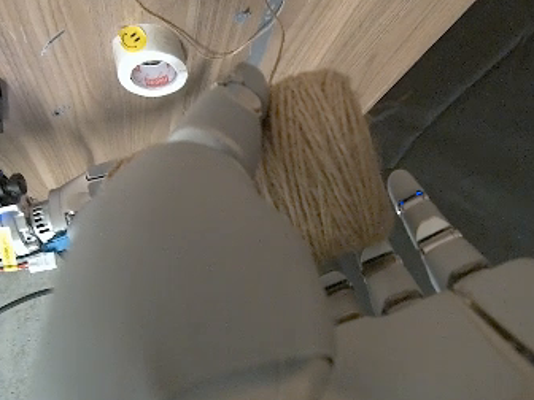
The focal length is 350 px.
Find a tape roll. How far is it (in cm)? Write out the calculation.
Position in the image: (151, 50)
Opposite edges: (146, 24), (153, 96)
Span in pixels = √((153 - 146)² + (96 - 24)²) = 72 px
Physical span ≈ 6.7 cm
Distance from the camera = focal length × physical span / span in pixels = 350 × 6.7 / 72 = 32.6 cm
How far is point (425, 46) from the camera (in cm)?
50.1
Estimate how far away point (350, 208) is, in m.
0.119
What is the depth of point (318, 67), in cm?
47.5
